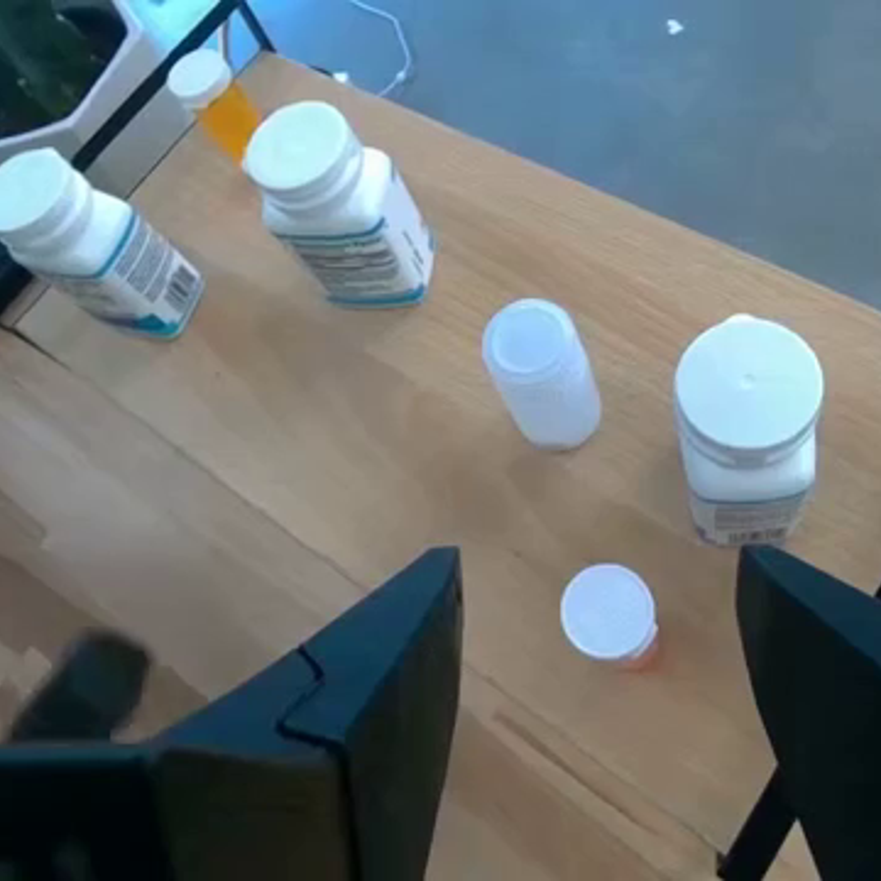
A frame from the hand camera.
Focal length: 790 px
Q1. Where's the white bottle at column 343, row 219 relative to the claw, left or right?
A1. Left.

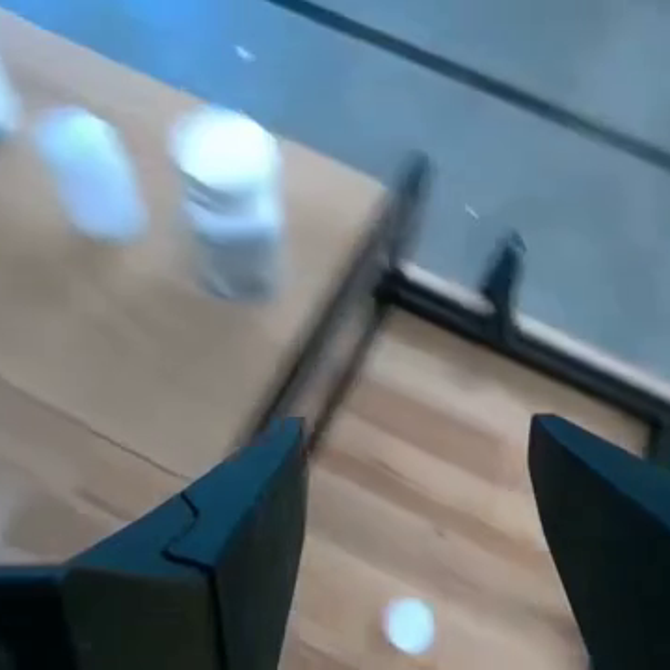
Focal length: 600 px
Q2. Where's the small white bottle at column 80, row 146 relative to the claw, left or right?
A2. Left.

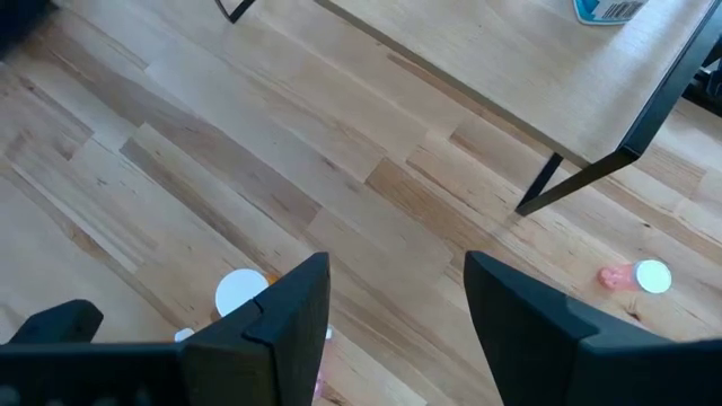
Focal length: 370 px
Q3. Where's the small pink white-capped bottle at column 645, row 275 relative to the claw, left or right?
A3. Right.

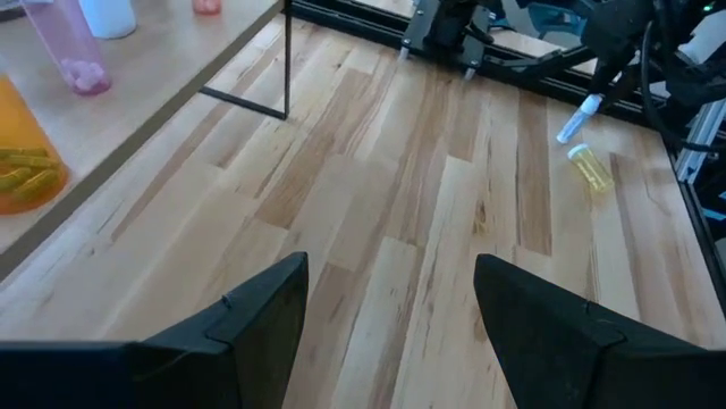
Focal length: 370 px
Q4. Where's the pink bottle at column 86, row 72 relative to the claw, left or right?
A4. Left.

